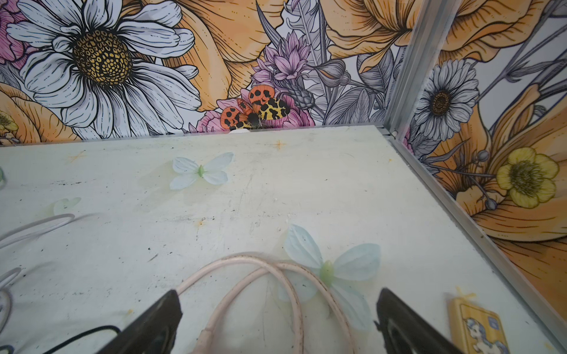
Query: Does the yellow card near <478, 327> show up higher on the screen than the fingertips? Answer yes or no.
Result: No.
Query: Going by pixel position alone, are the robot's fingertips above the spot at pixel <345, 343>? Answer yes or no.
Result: Yes.
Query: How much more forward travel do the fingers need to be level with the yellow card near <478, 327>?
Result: Around 1.1 in.
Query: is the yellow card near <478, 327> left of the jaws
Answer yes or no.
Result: No.
